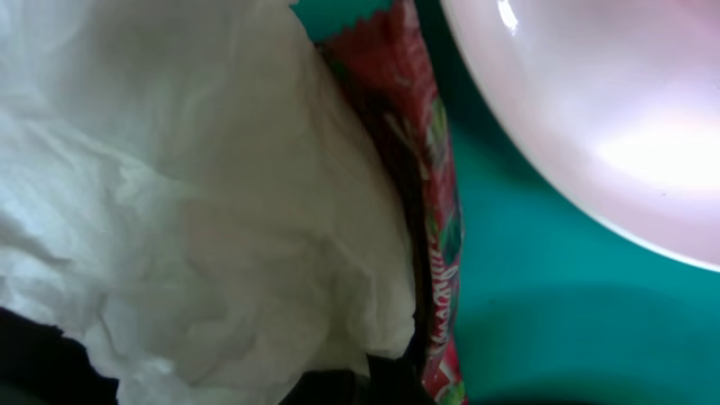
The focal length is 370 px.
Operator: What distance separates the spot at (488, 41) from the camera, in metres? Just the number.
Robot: 0.080
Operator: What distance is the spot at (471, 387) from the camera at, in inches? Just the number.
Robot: 4.9
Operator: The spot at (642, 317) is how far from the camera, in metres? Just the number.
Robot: 0.113
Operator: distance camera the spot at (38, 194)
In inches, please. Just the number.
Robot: 3.8
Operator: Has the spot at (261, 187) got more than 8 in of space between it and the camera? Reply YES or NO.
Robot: NO
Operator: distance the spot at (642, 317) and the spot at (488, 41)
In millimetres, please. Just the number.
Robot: 99
